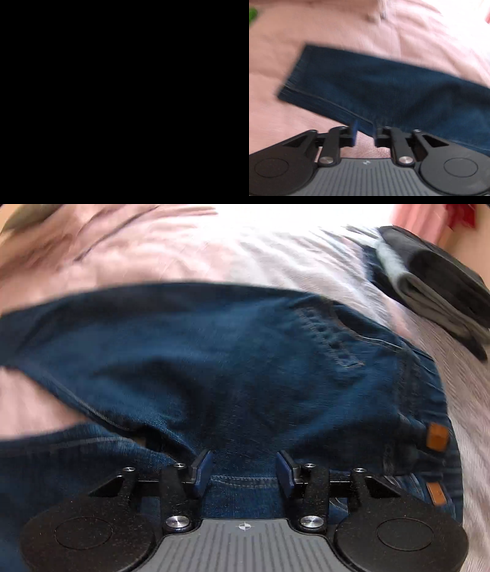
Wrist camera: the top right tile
<question>Let me know the depth of the pink bed cover at (279, 118). Roughly is fine.</question>
<answer>16 cm, roughly.</answer>
<question>I need the actual distance from the surface at (287, 56) to the pink bed cover at (279, 118), not the on-screen one. Roughly is fine.</question>
<answer>Around 15 cm, point to point.</answer>
<question>The surface at (279, 180) is how far from the surface at (426, 99)? Roughly is fine.</question>
<answer>Close to 23 cm.</answer>
<question>I'd like the distance from the camera to the surface at (279, 180). Roughly is fine.</question>
<answer>The depth is 4 cm.</answer>
